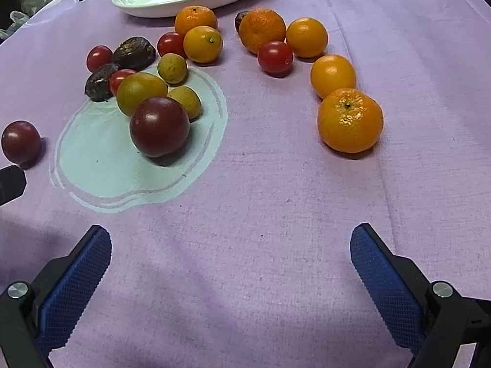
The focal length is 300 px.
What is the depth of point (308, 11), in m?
0.33
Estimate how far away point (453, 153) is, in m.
0.16
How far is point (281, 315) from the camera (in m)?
0.12
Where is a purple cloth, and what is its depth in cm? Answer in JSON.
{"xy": [230, 318], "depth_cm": 12.7}
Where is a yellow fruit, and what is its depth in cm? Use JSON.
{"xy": [137, 87], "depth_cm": 22.0}
